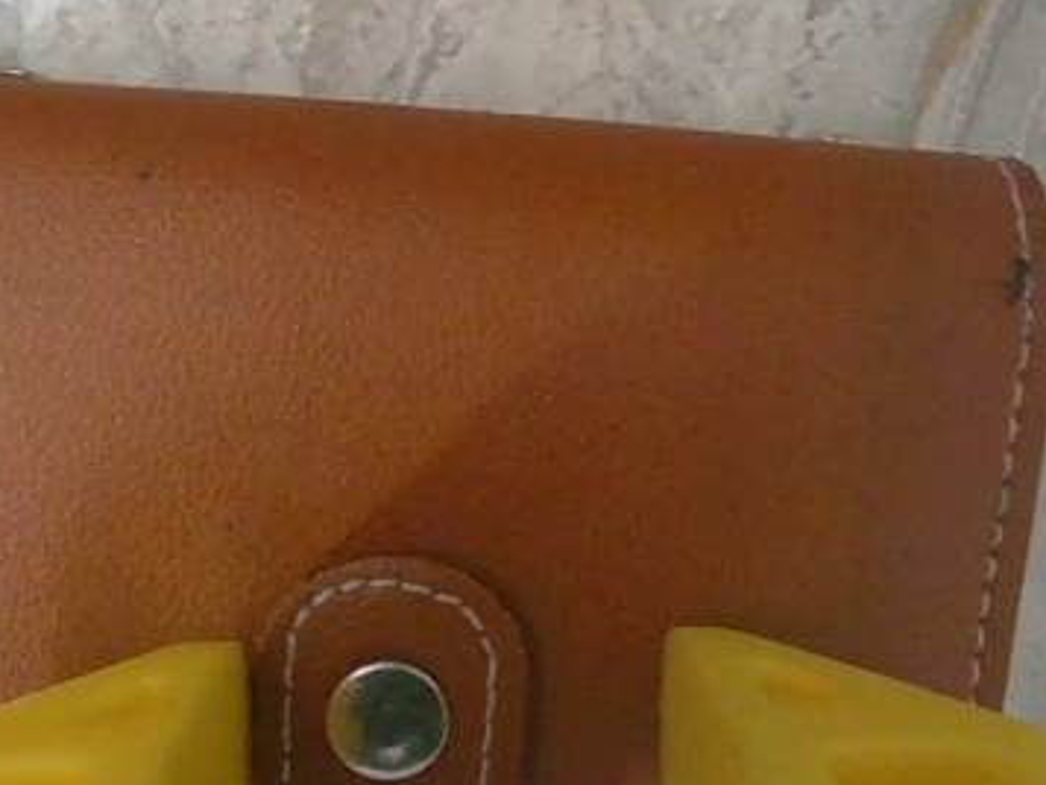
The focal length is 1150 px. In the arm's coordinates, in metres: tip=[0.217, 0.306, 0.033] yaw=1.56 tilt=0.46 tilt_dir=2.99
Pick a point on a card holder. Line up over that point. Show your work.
Card holder: at (382, 344)
Going straight down, the gripper lands at: (456, 689)
Gap right in the picture ≈ -0.005 m
Gap up in the picture ≈ 0.029 m
Picture right, in the arm's axes = (cos(yaw), sin(yaw)) = (cos(1.56), sin(1.56)) = (0.011, 1.000)
Picture up, in the arm's axes = (-sin(yaw), cos(yaw)) = (-1.000, 0.011)
Move = gap right · picture right + gap up · picture up = -0.005 · (0.011, 1.000) + 0.029 · (-1.000, 0.011) = (-0.029, -0.005) m
Goal = tip + move = (0.217, 0.306) + (-0.029, -0.005) = (0.188, 0.301) m
Distance to move = √((-0.029)² + (-0.005)²) = 0.029 m
Lined up before moving (within 0.02 m)? 0.029 ≥ 0.02, so no
